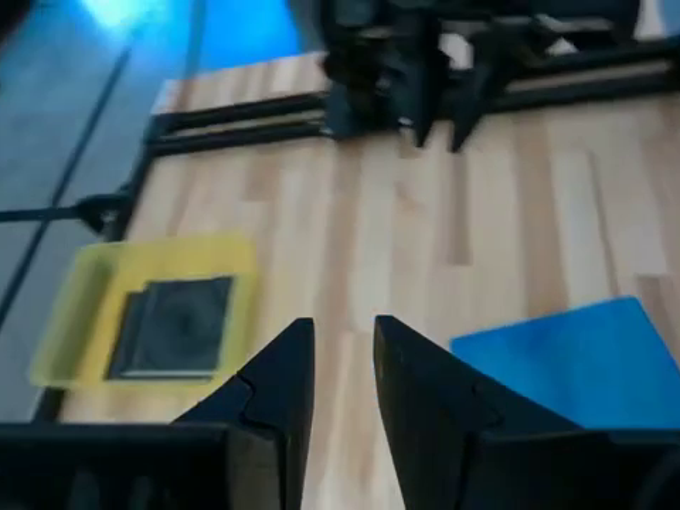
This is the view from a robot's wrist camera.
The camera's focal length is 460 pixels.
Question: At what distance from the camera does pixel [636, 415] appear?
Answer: 39.7 centimeters

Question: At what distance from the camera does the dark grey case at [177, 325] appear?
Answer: 55.8 centimeters

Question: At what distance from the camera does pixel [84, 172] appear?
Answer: 218.9 centimeters

